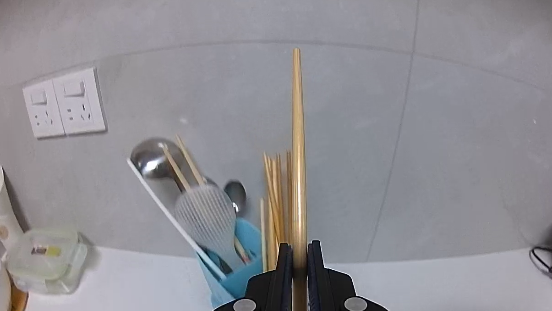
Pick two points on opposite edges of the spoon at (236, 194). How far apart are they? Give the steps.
Real size ≈ 4.2 cm
Edge pixels: (229, 180), (244, 209)
Size in pixels = √((244 - 229)² + (209 - 180)²) = 33 px
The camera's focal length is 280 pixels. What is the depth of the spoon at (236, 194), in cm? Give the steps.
Distance from the camera = focal length × real size / size in pixels = 280 × 4.2 / 33 = 35.6 cm
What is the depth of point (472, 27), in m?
0.250
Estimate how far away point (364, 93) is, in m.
0.305
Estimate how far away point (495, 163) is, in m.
0.354
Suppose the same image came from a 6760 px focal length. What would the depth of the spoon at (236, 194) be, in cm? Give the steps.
Distance from the camera = focal length × real size / size in pixels = 6760 × 4.2 / 33 = 860.4 cm
